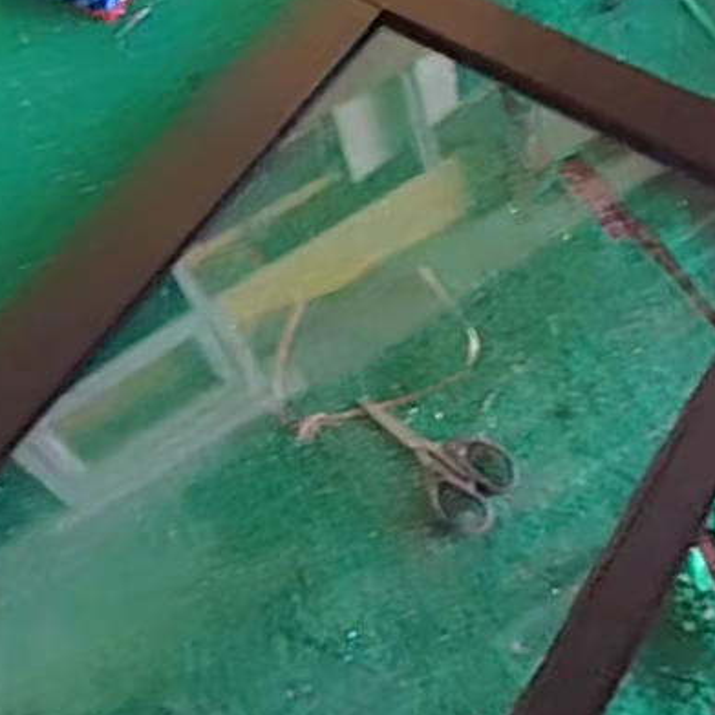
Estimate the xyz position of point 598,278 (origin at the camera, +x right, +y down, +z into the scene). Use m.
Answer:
(0.178, -0.060, 0.766)

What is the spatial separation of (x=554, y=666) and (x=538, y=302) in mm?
258

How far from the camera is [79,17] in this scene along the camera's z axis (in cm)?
81.0

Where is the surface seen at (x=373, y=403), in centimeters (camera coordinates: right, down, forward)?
(1.1, 2.9, 72.0)

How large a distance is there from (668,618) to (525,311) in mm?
219

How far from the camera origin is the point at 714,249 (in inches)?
30.35

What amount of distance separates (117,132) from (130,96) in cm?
3.2

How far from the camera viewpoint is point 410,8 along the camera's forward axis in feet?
2.568

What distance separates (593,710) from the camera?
0.601 metres

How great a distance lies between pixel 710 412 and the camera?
639 mm

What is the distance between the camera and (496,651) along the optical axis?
683mm

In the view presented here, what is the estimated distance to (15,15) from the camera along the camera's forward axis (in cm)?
80.9

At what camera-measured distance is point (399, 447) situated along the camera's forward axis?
28.15 inches

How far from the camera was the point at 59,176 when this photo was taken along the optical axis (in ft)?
2.563

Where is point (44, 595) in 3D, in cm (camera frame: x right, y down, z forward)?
(-74.6, 55.4, 257.8)
